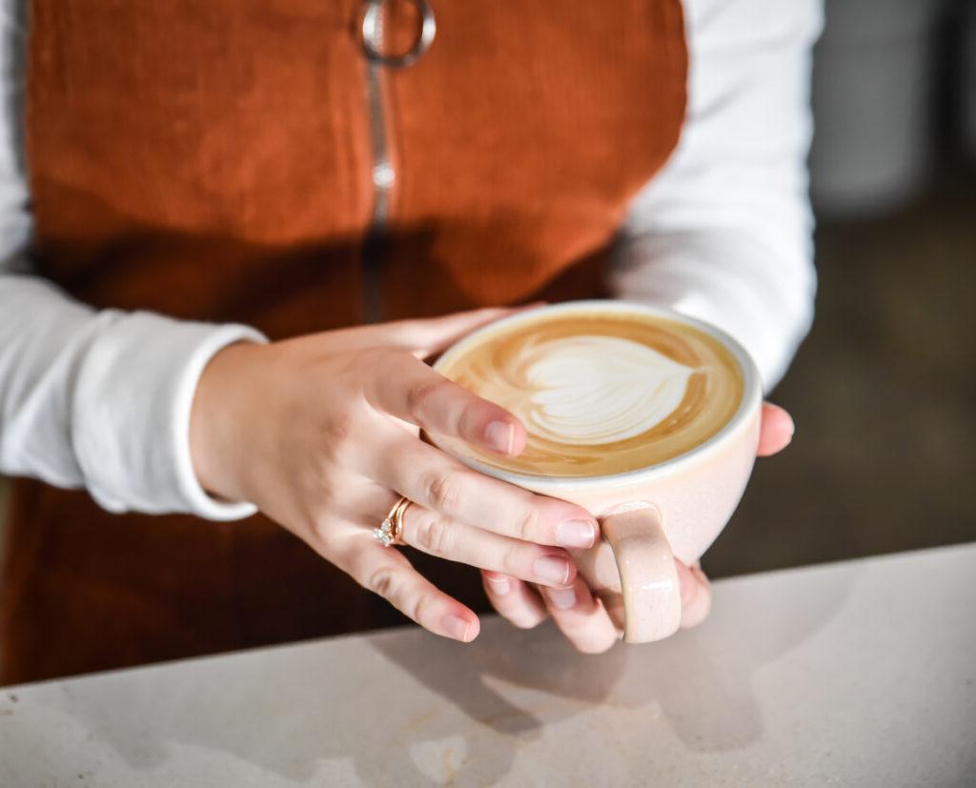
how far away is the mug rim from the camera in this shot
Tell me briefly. 40.5 cm, roughly.
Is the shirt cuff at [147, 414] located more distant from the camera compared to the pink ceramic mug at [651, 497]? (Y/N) Y.
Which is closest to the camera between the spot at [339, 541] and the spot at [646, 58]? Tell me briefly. Should be the spot at [339, 541].
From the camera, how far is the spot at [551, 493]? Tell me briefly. Roughly 40.8 cm.
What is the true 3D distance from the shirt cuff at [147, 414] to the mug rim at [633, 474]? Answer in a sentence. They're about 20.2 cm apart.
